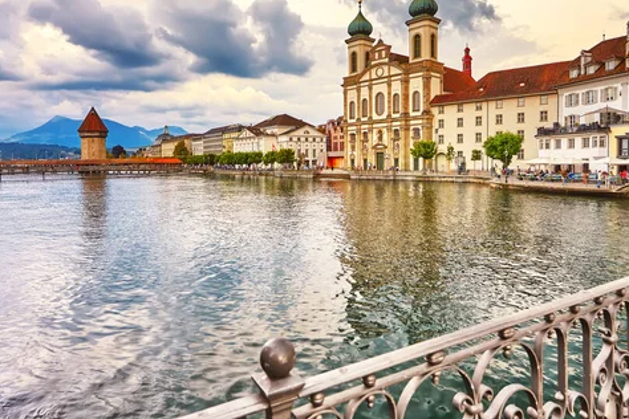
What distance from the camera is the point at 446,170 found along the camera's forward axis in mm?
79063

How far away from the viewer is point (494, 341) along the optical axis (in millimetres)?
2442

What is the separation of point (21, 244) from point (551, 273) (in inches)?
779

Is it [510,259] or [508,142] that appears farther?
[508,142]

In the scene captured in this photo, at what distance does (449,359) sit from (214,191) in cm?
5389

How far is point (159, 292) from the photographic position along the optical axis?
1269 cm

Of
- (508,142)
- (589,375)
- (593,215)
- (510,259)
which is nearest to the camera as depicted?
(589,375)

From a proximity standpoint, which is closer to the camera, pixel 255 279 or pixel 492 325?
pixel 492 325

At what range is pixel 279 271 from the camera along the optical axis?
49.3 ft

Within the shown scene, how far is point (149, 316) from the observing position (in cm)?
1082

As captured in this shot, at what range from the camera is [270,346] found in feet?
5.46

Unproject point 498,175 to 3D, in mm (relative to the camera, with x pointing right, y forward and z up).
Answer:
(20378, 56044, 3771)

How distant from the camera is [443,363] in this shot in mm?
2171

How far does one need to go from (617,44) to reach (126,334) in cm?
6300

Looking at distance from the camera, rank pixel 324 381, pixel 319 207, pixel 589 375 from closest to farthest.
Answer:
pixel 324 381
pixel 589 375
pixel 319 207

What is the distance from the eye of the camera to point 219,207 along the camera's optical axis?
35829mm

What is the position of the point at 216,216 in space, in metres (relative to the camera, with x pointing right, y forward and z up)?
(-5.85, 29.70, -0.43)

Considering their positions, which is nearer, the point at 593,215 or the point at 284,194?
the point at 593,215

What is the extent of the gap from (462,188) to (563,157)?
1191 cm

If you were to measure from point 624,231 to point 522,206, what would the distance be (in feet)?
36.9

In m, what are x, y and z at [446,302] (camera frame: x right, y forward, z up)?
(3.01, 11.52, -2.13)

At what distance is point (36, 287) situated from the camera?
13406mm

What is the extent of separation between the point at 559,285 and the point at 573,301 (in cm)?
1122
